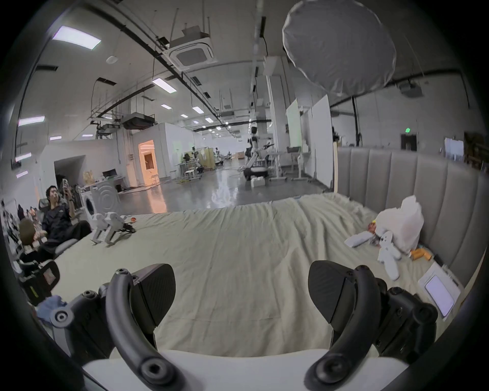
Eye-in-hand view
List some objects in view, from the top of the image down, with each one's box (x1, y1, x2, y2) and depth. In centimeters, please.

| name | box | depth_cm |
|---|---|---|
| ceiling air conditioner | [220, 110, 235, 119] | 658.8 |
| ceiling air conditioner | [121, 112, 156, 130] | 456.4 |

